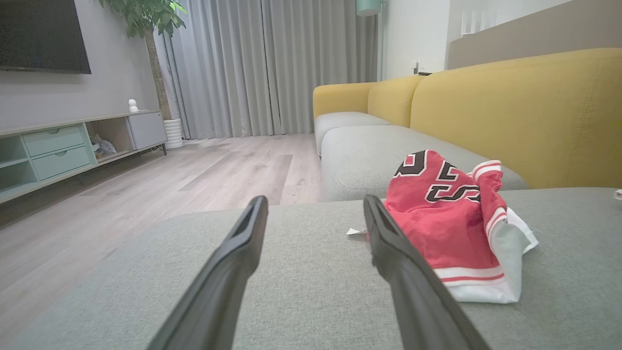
estimated 3D distance, point 381,220 to point 264,118: 3751 mm
closer to camera (point 155,283 vs point 381,220): point 381,220
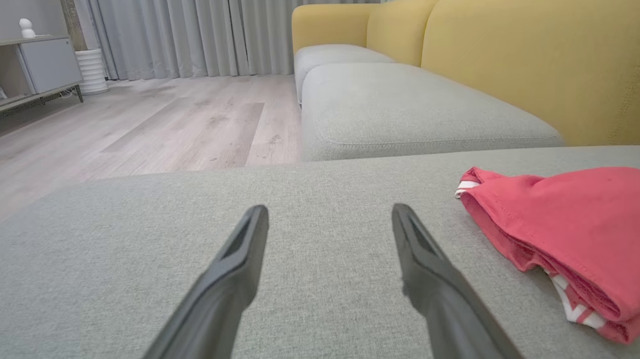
estimated 3D distance, point 181,247 to point 113,99: 2832 mm
closer to camera (point 113,99 vs point 272,19): point 113,99
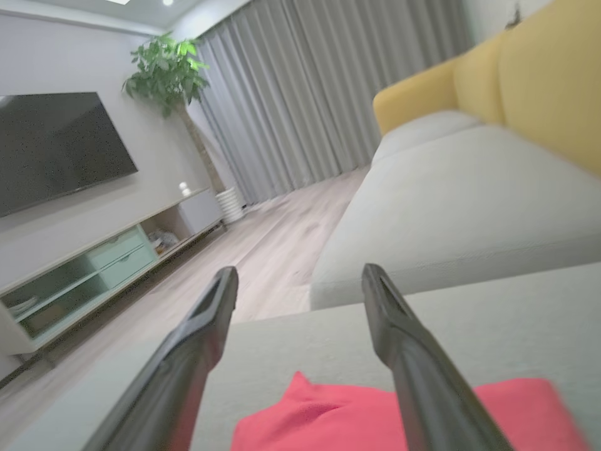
estimated 3D distance, point 240,212 to point 318,142: 1216 mm
closer to camera (point 66,373 vs point 504,326): point 504,326
